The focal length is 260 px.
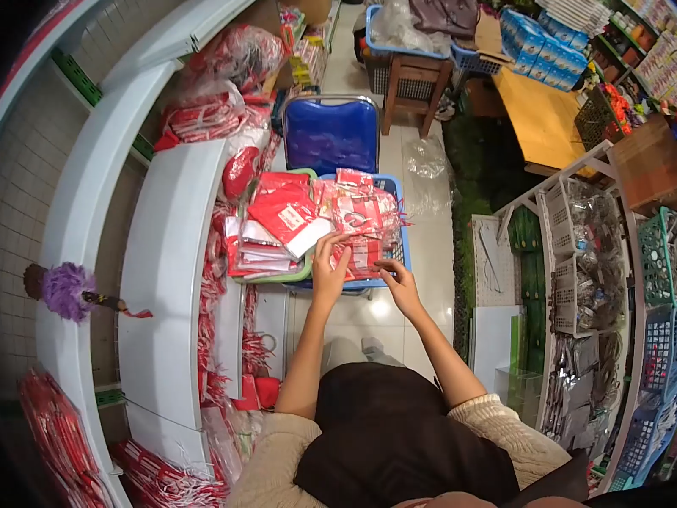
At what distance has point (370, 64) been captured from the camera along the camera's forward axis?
44.00 inches

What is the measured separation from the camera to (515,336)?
1.15 m

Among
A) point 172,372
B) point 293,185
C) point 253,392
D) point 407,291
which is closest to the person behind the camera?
point 407,291

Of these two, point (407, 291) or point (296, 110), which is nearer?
point (407, 291)

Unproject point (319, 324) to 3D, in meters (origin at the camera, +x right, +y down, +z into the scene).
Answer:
(-0.034, 0.122, 0.444)

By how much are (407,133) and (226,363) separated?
1.68 meters

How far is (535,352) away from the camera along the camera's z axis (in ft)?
3.55

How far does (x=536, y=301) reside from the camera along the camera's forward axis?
3.678 feet

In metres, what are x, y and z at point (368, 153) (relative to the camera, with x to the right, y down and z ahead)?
(0.103, -0.361, 0.882)

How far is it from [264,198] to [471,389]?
80.4cm

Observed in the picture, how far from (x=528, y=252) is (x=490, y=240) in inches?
9.90

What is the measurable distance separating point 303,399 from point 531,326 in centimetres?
137.9

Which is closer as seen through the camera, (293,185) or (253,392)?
(293,185)

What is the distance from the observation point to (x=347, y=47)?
1777 mm

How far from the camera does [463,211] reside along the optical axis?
56.11 inches

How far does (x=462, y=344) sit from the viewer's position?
4.109 feet

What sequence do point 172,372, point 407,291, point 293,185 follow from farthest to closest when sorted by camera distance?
point 293,185, point 172,372, point 407,291

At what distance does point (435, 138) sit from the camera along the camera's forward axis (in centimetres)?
157.0

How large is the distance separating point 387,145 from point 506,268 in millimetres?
1117

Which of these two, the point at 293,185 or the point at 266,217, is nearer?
the point at 266,217

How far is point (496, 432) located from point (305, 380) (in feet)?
1.04

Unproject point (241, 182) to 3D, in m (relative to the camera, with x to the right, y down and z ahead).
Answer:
(-0.340, -0.244, 0.839)

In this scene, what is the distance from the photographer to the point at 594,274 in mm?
677
